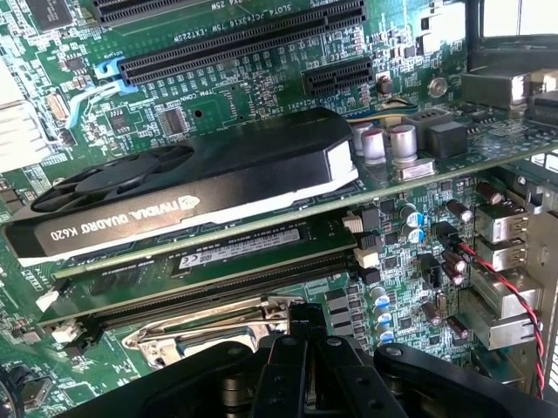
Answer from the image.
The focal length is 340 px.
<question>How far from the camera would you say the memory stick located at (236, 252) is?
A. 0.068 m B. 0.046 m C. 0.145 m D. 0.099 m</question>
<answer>C.</answer>
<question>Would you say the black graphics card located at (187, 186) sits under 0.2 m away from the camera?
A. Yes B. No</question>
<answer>A.</answer>
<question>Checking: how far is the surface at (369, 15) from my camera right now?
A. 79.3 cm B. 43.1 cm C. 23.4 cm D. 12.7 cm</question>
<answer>D.</answer>
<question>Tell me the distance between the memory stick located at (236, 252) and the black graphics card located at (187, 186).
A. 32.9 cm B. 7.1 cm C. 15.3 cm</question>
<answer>B.</answer>
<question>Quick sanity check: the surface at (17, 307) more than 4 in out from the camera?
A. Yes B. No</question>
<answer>A.</answer>
